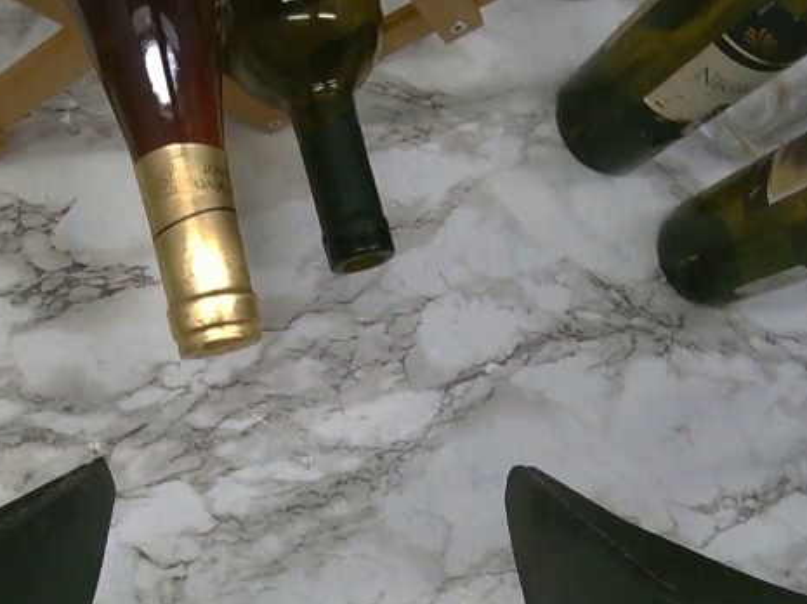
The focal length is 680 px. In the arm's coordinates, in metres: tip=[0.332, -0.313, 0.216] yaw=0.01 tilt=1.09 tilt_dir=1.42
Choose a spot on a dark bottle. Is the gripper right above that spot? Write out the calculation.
Dark bottle: at (797, 214)
Going straight down, the gripper lands at: (207, 509)
Gap right in the picture ≈ 0.287 m
Gap up in the picture ≈ 0.150 m
Picture right, in the arm's axes = (cos(yaw), sin(yaw)) = (cos(0.01), sin(0.01)) = (1.000, 0.010)
Picture up, in the arm's axes = (-sin(yaw), cos(yaw)) = (-0.010, 1.000)
Move = gap right * picture right + gap up * picture up = 0.287 * (1.000, 0.010) + 0.150 * (-0.010, 1.000) = (0.285, 0.153) m
Target = tip + move = (0.332, -0.313) + (0.285, 0.153) = (0.617, -0.160) m
Distance to move = sqrt(0.285^2 + 0.153^2) = 0.323 m
Lined up (within 0.02 m)? 0.323 >= 0.02, so no
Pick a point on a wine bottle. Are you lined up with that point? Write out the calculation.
Wine bottle: at (150, 23)
Going straight down, the gripper lands at: (207, 509)
Gap right in the picture ≈ -0.041 m
Gap up in the picture ≈ 0.139 m
Picture right, in the arm's axes = (cos(yaw), sin(yaw)) = (cos(0.01), sin(0.01)) = (1.000, 0.010)
Picture up, in the arm's axes = (-sin(yaw), cos(yaw)) = (-0.010, 1.000)
Move = gap right * picture right + gap up * picture up = -0.041 * (1.000, 0.010) + 0.139 * (-0.010, 1.000) = (-0.042, 0.139) m
Target = tip + move = (0.332, -0.313) + (-0.042, 0.139) = (0.290, -0.174) m
Distance to move = sqrt((-0.042)^2 + 0.139^2) = 0.145 m
Lined up (within 0.02 m)? 0.145 >= 0.02, so no
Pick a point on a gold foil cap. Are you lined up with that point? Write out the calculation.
Gold foil cap: at (184, 177)
Going straight down, the gripper lands at: (207, 509)
Gap right in the picture ≈ -0.027 m
Gap up in the picture ≈ 0.095 m
Picture right, in the arm's axes = (cos(yaw), sin(yaw)) = (cos(0.01), sin(0.01)) = (1.000, 0.010)
Picture up, in the arm's axes = (-sin(yaw), cos(yaw)) = (-0.010, 1.000)
Move = gap right * picture right + gap up * picture up = -0.027 * (1.000, 0.010) + 0.095 * (-0.010, 1.000) = (-0.028, 0.095) m
Target = tip + move = (0.332, -0.313) + (-0.028, 0.095) = (0.304, -0.218) m
Distance to move = sqrt((-0.028)^2 + 0.095^2) = 0.099 m
Lined up (within 0.02 m)? 0.099 >= 0.02, so no
